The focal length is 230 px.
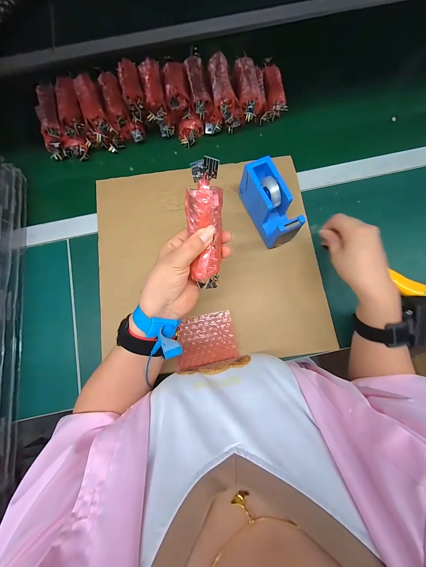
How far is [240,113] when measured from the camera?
1.491 ft

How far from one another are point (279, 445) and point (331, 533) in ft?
0.181

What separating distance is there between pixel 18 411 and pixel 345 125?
133.8 centimetres

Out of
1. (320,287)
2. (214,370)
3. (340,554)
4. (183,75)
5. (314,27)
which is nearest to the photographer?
(340,554)

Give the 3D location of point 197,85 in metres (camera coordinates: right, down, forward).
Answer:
(-0.029, -0.383, 0.440)

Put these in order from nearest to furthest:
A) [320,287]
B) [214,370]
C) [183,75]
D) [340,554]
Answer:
[340,554], [214,370], [320,287], [183,75]

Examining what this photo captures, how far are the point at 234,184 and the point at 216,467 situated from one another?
431 mm

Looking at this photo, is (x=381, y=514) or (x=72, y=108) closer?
(x=381, y=514)

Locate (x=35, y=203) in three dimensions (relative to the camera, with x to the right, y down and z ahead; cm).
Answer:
(-37.0, -16.6, 47.1)

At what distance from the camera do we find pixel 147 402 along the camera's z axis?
0.856 ft

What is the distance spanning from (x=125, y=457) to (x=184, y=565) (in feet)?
0.277

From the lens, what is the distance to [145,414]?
241 mm

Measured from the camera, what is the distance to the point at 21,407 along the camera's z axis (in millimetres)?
372

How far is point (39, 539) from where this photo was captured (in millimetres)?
166

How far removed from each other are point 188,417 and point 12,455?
0.345 metres

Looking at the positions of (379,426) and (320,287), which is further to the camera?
(320,287)

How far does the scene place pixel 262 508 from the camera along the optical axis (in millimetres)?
163

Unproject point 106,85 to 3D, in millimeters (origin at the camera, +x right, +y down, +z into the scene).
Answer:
(-206, -383, 439)

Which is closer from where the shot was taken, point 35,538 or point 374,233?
point 35,538

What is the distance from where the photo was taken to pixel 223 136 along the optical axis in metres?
0.492

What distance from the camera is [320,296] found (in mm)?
404

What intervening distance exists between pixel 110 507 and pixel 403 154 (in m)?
0.681

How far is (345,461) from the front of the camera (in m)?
0.175
